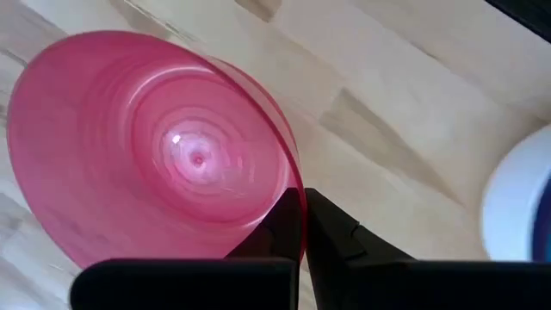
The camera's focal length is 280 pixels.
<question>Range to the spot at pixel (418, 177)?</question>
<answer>20.3 cm</answer>
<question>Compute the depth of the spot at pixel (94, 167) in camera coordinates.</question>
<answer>12.8 cm</answer>
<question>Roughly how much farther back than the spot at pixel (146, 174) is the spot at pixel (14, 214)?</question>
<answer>8.5 cm</answer>
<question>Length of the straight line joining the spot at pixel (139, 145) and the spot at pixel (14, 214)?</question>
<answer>17.7 cm</answer>
